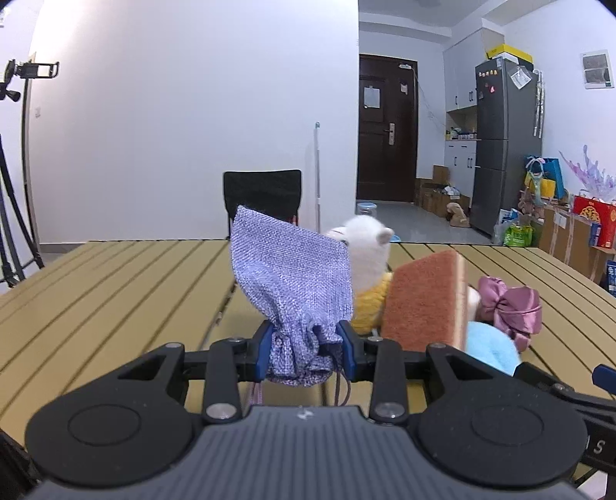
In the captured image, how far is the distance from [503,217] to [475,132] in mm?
1464

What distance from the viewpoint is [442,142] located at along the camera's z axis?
3649mm

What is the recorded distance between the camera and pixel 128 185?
1.675 m

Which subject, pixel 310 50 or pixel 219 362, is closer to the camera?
pixel 219 362

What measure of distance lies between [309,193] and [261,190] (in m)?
0.526

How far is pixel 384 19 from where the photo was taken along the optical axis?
2.840 metres

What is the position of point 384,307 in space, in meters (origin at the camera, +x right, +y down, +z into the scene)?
(0.075, 0.048, 0.269)

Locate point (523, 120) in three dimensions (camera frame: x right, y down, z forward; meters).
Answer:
(2.017, -1.286, 1.891)

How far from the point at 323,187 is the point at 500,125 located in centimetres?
187.6

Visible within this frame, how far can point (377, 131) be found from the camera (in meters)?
3.650

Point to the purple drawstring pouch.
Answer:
(292,284)

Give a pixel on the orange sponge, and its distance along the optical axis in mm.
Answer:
(422, 301), 225 mm

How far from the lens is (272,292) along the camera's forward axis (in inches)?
6.08

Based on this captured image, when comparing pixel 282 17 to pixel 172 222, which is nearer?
pixel 282 17

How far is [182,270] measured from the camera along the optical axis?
0.445 m

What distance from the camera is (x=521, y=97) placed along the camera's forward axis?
181.2 centimetres

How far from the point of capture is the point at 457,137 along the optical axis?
3.308 meters

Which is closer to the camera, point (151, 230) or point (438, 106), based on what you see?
point (151, 230)

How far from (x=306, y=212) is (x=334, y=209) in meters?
0.173
